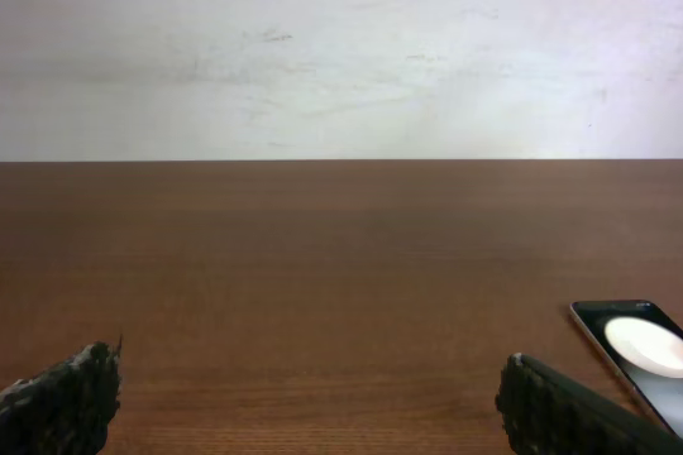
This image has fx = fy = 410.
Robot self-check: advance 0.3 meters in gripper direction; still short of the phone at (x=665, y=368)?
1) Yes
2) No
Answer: 2
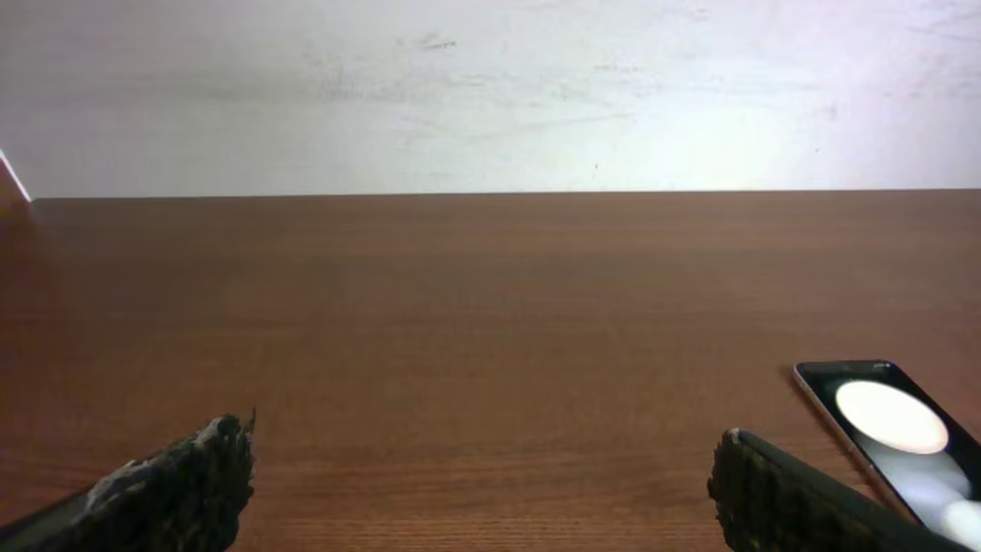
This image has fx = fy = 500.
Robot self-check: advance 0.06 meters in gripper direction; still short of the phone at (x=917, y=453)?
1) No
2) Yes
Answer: 2
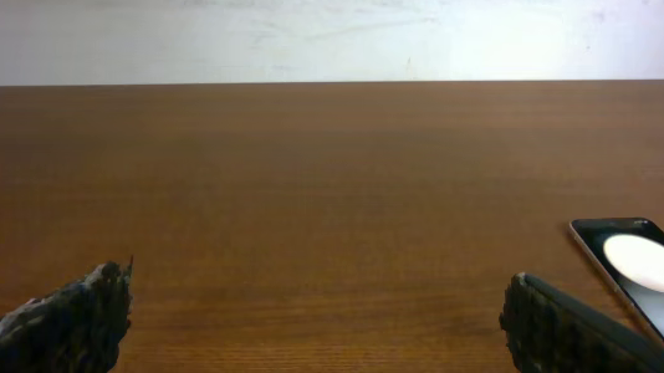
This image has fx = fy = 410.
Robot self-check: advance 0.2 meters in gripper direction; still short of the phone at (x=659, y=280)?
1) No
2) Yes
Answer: 1
